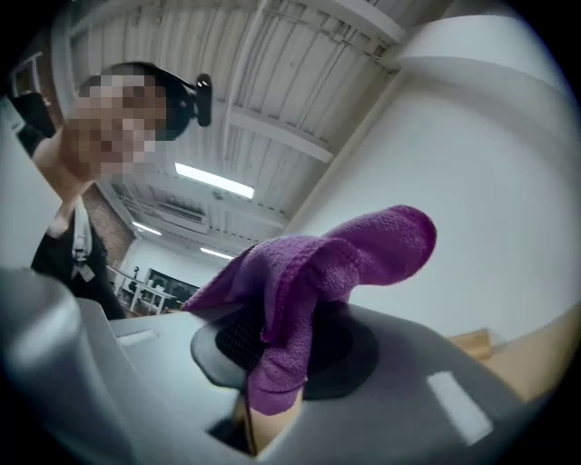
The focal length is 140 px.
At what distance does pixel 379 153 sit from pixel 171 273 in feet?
17.02

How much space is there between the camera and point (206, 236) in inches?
137.33

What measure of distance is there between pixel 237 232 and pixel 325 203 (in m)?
2.71

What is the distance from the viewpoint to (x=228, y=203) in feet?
8.07

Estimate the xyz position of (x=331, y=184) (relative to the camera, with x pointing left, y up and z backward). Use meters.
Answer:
(-0.494, 0.520, -1.569)

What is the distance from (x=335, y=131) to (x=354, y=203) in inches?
39.62

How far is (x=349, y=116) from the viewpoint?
49.57 inches

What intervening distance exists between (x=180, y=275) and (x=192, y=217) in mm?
1862

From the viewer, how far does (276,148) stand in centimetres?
170.8

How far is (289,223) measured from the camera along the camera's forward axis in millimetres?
2477

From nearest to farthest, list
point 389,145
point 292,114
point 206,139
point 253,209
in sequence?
point 389,145 < point 292,114 < point 206,139 < point 253,209

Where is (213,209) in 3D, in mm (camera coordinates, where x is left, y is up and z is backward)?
(1734, 432, -2886)

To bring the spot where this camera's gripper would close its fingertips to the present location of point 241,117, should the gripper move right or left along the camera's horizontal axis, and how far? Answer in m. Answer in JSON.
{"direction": "left", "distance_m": 0.503}

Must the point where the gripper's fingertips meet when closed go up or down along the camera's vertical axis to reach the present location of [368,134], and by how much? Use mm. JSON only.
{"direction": "up", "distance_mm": 963}

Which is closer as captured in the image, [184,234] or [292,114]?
[292,114]

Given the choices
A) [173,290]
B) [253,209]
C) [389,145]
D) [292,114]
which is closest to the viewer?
[389,145]

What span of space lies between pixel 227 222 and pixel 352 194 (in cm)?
299.6

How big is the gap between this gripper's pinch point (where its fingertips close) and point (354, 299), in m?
1.03

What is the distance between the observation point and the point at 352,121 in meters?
1.19

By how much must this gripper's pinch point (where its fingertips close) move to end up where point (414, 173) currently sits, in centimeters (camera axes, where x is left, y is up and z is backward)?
(-75.2, 38.0, -52.5)

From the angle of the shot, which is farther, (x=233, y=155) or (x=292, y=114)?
(x=233, y=155)

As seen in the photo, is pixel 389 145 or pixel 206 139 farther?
pixel 206 139

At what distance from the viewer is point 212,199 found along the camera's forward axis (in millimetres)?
2421

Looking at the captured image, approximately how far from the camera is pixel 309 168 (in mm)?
1914

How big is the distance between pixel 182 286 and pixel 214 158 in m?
3.63

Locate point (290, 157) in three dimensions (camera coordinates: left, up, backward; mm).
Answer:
(4, 989, -1805)

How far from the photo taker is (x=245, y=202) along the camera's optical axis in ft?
8.49
